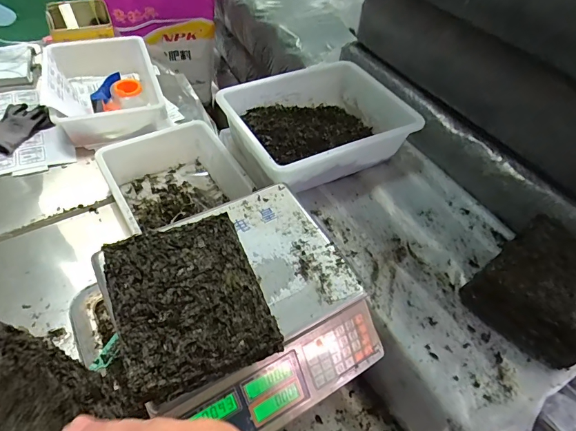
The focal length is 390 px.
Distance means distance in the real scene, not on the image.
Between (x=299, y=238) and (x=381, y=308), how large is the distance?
0.202 m

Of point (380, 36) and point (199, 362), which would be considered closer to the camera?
point (199, 362)

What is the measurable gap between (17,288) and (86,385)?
21.62 inches

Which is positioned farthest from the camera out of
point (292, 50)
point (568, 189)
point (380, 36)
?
point (292, 50)

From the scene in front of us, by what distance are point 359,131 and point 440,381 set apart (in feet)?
1.776

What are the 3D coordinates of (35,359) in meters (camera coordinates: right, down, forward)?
(-0.194, 0.111, 0.286)

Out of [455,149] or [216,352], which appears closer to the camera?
[216,352]

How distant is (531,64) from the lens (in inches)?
29.85

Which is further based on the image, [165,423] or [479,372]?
[479,372]

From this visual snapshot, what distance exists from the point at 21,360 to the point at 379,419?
628mm

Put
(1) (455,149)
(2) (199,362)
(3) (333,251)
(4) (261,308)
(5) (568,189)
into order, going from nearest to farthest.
(2) (199,362) < (4) (261,308) < (3) (333,251) < (5) (568,189) < (1) (455,149)

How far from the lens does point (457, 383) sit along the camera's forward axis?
0.627 meters

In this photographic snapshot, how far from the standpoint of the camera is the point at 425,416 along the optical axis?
639 millimetres

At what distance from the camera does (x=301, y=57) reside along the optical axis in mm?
1281

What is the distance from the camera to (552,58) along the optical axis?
0.717 meters

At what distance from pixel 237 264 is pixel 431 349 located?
364mm

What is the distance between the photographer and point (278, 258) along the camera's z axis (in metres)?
0.578

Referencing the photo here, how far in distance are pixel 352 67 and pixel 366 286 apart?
52.8 centimetres

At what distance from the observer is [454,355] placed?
25.74 inches

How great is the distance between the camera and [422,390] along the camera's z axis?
628mm

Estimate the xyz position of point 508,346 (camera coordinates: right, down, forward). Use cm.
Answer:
(35.8, 21.5, 67.6)

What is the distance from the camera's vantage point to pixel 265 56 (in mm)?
1415

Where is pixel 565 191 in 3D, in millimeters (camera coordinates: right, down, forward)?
(516, -46, 785)
